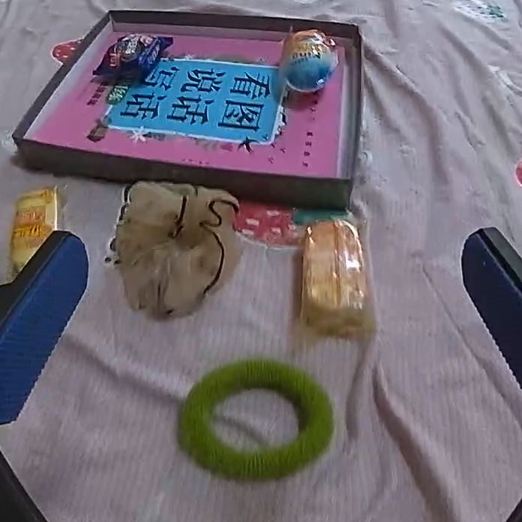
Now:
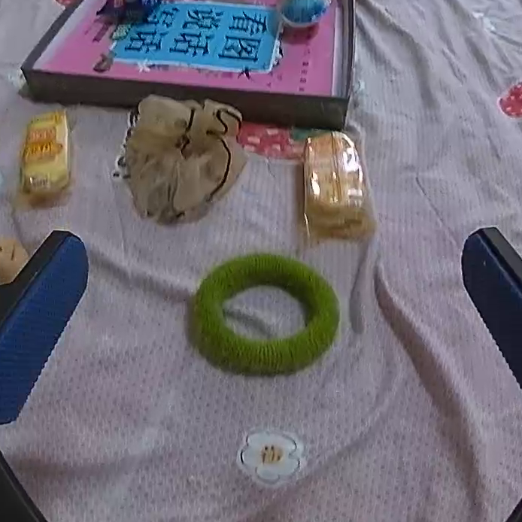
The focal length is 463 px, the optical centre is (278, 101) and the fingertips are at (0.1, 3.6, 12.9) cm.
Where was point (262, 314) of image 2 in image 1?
[254, 419]
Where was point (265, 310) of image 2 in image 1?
[258, 415]
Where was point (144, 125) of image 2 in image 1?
[134, 214]
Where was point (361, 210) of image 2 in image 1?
[361, 311]
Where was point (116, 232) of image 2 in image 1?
[106, 323]
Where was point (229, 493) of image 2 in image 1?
out of view
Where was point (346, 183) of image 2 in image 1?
[346, 282]
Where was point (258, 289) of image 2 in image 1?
[250, 394]
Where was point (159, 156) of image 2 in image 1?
[150, 247]
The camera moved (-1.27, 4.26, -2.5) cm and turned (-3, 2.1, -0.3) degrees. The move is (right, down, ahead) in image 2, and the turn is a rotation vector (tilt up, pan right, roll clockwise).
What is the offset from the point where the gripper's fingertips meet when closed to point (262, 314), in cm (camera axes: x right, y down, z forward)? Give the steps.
In image 1: (254, 419)
Lens distortion: too large to triangulate
Depth ~ 24.6 cm
Right of the camera ~ -0.9 cm
Down from the camera ~ 12.3 cm
From the fingertips = (right, down, depth) - fingertips = (-0.9, 12.3, 24.6) - (0.1, 3.6, 12.9) = (-1.0, 8.7, 11.7) cm
Between the fingers? no
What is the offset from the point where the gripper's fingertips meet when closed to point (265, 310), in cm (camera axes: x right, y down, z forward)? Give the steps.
In image 1: (258, 415)
Lens distortion: too large to triangulate
Depth ~ 24.8 cm
Right of the camera ~ -0.7 cm
Down from the camera ~ 12.1 cm
From the fingertips = (right, down, depth) - fingertips = (-0.7, 12.1, 24.8) - (0.1, 3.6, 12.9) = (-0.8, 8.5, 11.9) cm
Between the fingers? no
